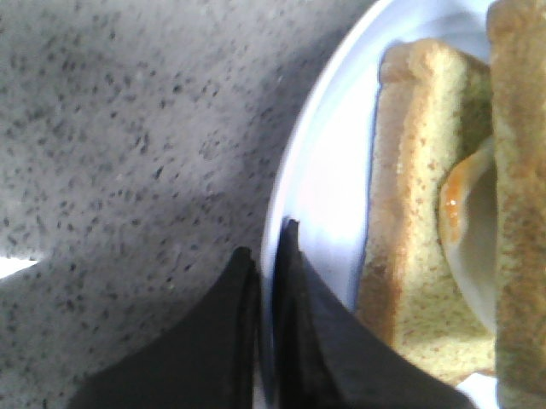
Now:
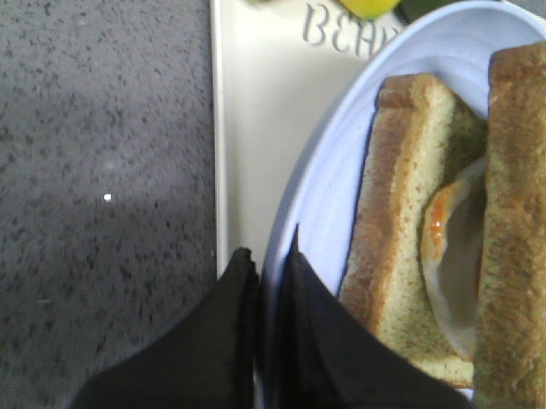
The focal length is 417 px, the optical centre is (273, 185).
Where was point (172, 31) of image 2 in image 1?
out of view
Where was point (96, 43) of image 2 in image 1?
out of view
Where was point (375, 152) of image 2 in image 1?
moved
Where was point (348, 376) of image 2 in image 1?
on the gripper
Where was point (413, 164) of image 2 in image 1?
moved
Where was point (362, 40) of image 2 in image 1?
out of view
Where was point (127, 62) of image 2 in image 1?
out of view
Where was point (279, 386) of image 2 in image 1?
on the gripper
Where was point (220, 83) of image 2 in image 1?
out of view
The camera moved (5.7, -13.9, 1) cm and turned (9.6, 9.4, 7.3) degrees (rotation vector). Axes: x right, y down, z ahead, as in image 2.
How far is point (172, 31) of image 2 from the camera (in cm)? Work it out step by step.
In image 1: out of view, so can't triangulate
Depth by eye ≈ 21.1 cm
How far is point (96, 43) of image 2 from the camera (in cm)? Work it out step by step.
In image 1: out of view, so can't triangulate
Depth by eye ≈ 19.0 cm
